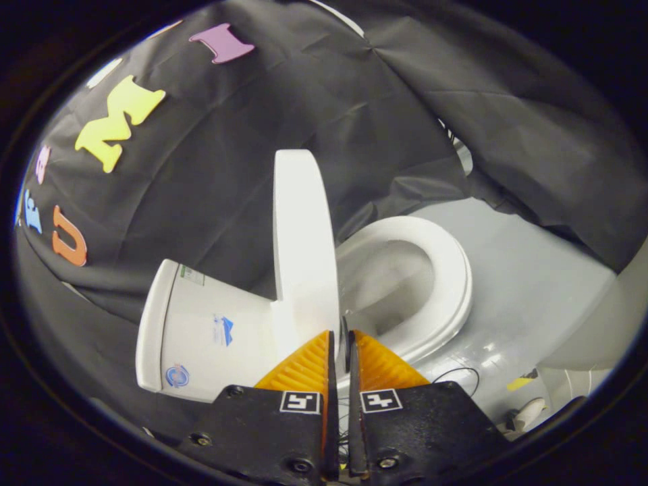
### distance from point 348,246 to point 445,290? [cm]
Approximately 23.5 cm.

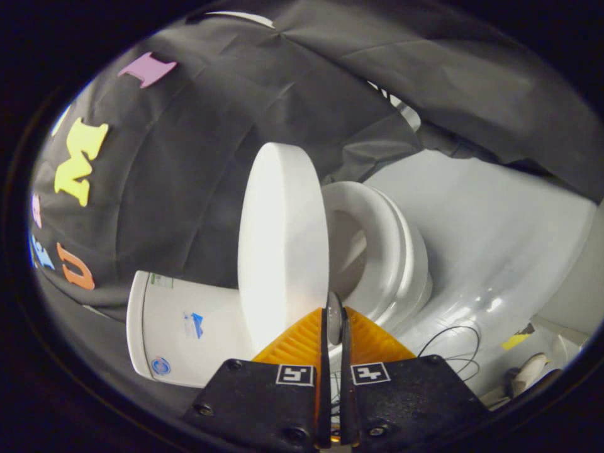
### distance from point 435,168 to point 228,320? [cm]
Approximately 93.4 cm.

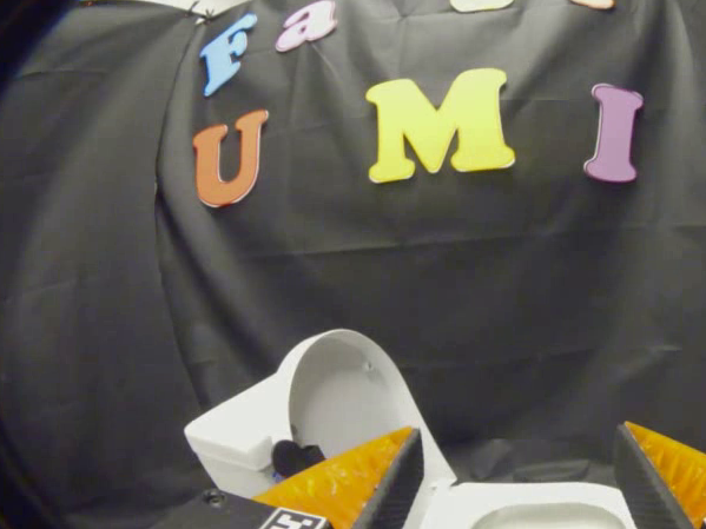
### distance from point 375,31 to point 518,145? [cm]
Approximately 58.6 cm.

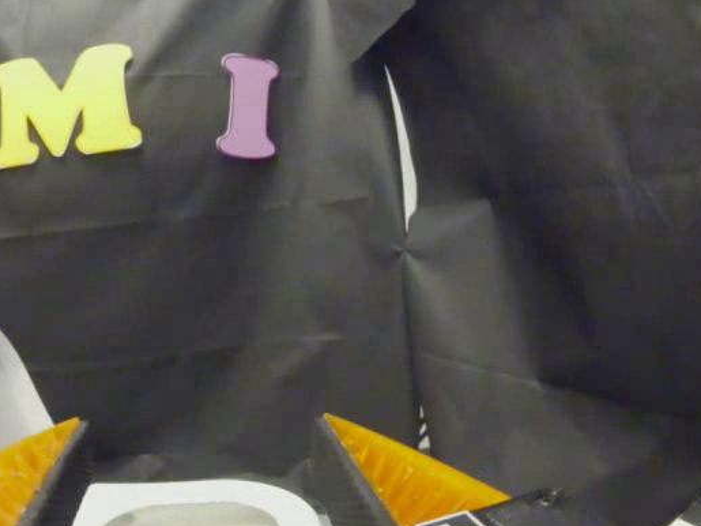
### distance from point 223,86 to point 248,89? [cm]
Approximately 6.1 cm.

